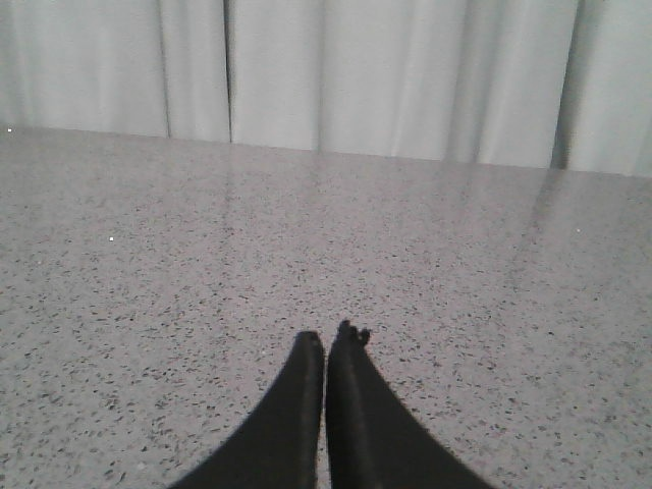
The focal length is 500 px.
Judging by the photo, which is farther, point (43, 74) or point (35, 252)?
point (43, 74)

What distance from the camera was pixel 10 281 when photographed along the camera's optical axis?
29.4 cm

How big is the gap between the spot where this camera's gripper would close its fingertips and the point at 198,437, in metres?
0.114

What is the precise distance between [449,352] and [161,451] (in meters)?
0.150

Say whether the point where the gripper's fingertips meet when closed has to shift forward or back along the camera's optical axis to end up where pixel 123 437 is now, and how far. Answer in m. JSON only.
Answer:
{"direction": "forward", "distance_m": 0.084}

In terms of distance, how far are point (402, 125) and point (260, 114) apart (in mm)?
168

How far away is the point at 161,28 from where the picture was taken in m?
0.538

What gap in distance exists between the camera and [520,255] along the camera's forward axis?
39.2 centimetres

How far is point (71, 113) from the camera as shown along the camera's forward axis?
22.60 inches

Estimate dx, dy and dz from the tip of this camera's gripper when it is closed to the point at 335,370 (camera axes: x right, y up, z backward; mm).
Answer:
(2, 5, 21)

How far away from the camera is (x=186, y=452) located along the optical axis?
0.197 metres

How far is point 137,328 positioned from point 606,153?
1.930ft

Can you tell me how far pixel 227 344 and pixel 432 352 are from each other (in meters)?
0.108

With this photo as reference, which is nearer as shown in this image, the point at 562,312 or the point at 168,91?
the point at 562,312

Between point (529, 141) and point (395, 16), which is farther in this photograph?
point (529, 141)

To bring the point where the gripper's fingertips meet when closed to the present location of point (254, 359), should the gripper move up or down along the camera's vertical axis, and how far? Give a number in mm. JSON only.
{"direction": "down", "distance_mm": 34}

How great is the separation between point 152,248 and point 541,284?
270mm

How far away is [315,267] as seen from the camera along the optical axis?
343mm

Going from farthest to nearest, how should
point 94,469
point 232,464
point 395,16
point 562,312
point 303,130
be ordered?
point 303,130 → point 395,16 → point 562,312 → point 94,469 → point 232,464

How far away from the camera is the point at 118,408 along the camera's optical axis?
0.215 meters

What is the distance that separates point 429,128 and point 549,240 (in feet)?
0.743

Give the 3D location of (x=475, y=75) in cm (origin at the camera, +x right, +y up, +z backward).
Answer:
(17.5, 17.5, -59.5)

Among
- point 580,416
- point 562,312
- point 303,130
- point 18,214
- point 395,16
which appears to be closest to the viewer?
point 580,416

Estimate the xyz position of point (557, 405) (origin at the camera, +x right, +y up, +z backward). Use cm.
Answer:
(10.9, -8.6, -24.0)

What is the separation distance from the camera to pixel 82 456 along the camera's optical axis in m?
0.191

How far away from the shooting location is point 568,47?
1.897 feet

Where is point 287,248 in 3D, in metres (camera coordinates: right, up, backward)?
(-0.028, -0.017, -0.366)
